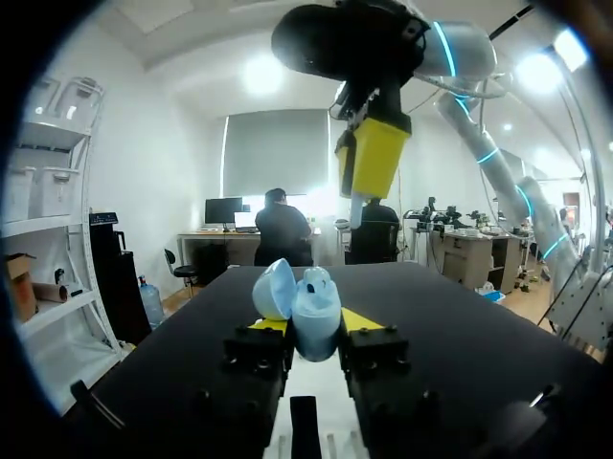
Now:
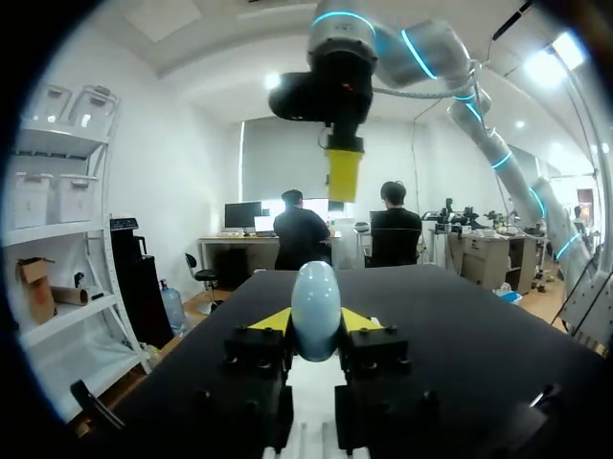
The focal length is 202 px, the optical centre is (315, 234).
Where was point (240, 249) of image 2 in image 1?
[220, 245]
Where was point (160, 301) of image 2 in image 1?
[139, 298]
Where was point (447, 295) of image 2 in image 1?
[428, 293]
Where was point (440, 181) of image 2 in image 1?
[423, 179]
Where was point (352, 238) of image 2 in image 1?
[333, 235]
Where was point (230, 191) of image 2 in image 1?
[211, 187]
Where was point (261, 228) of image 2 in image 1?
[240, 223]
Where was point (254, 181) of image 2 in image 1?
[236, 177]
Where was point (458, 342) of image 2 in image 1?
[439, 344]
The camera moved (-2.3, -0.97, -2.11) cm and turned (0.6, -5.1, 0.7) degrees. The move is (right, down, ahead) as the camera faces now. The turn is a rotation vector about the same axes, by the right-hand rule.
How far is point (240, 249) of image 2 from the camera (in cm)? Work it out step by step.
Same point in image 1: (220, 245)
Lens distortion: too large to triangulate
Depth ~ 259.5 cm
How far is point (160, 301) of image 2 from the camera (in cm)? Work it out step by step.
Same point in image 1: (139, 298)
Lens distortion: too large to triangulate
Depth ~ 114.4 cm
